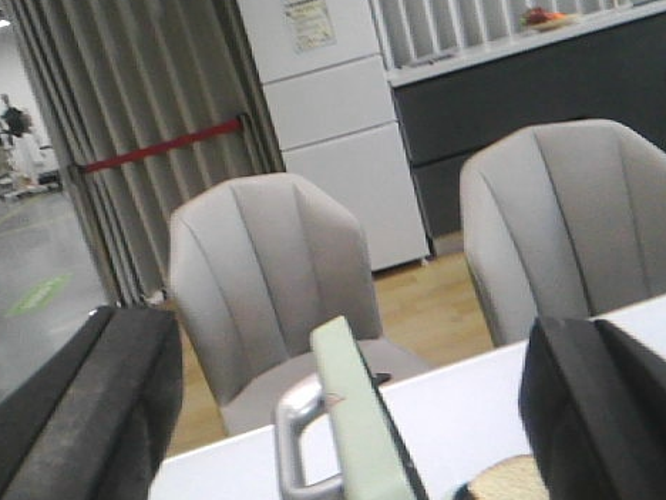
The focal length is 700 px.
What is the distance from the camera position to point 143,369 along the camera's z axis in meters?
0.10

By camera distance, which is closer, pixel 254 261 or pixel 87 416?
pixel 87 416

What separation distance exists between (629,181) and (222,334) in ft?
3.11

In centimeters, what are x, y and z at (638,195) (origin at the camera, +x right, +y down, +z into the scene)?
(59.4, -10.5, 134.8)

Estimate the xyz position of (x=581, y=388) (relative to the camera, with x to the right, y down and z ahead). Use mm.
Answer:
(32, 18, 91)

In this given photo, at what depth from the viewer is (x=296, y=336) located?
1794mm

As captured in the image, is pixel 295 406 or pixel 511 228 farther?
pixel 511 228

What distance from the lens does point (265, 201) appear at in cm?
175.3

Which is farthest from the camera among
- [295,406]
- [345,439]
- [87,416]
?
[295,406]

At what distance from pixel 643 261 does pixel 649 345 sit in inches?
23.03

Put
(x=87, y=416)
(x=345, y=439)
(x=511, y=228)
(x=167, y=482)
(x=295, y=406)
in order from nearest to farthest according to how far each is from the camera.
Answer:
1. (x=87, y=416)
2. (x=345, y=439)
3. (x=295, y=406)
4. (x=167, y=482)
5. (x=511, y=228)

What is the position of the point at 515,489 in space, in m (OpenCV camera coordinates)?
(0.143, 0.186, 0.562)

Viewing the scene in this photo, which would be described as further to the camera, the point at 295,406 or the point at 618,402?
the point at 295,406

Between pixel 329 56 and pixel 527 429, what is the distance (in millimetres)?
3153

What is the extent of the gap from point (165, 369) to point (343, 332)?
1.347ft

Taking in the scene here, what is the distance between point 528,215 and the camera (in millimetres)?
1385

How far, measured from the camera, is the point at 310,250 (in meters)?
1.75

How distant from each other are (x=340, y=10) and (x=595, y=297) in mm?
2092

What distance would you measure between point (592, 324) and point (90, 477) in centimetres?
7.2

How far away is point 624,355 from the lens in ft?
0.31

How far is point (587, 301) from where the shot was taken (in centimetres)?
141.4

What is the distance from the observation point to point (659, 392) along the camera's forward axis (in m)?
0.08

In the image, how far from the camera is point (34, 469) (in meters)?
0.07
